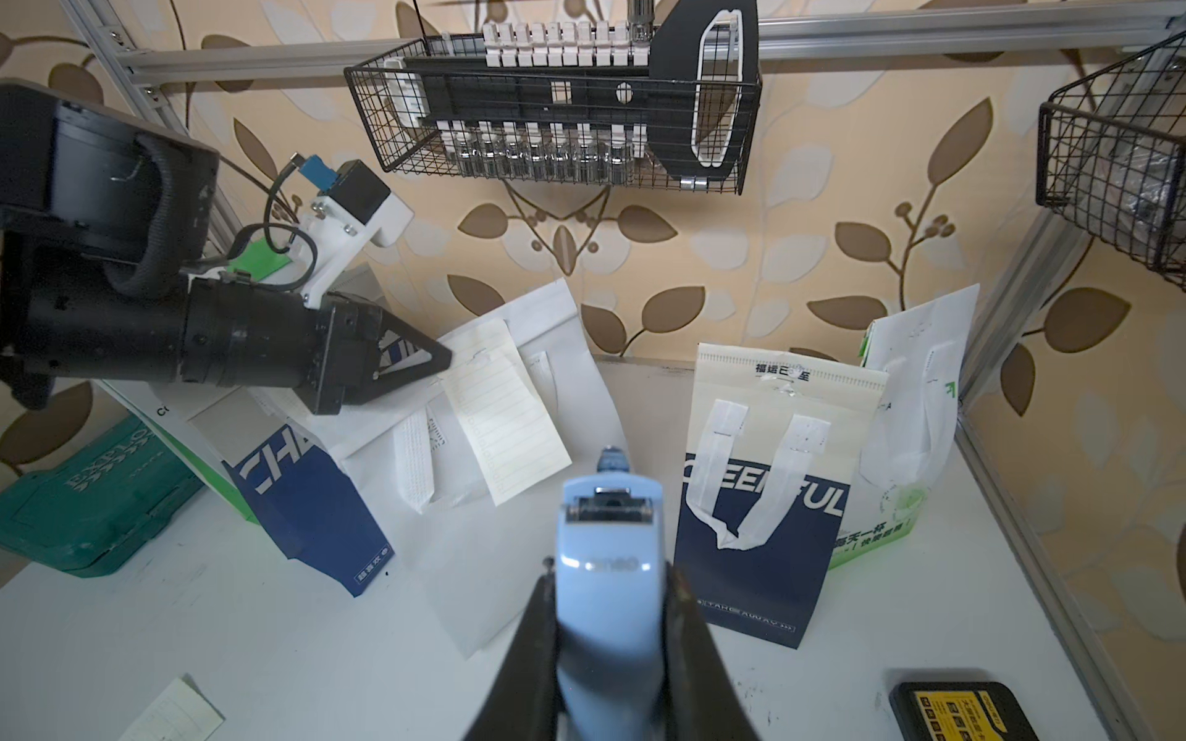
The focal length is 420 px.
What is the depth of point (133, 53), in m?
0.560
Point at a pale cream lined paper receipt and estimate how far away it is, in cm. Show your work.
Pixel: (516, 443)
Edges: (461, 333), (534, 483)
Size in the image = sqrt((534 - 461)^2 + (483 - 333)^2) = 167 px
True size ≈ 13.1 cm
Distance = focal length * true size / size in the image = 420 * 13.1 / 167 = 32.9 cm
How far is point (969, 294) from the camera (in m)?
0.336
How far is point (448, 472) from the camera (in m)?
0.341
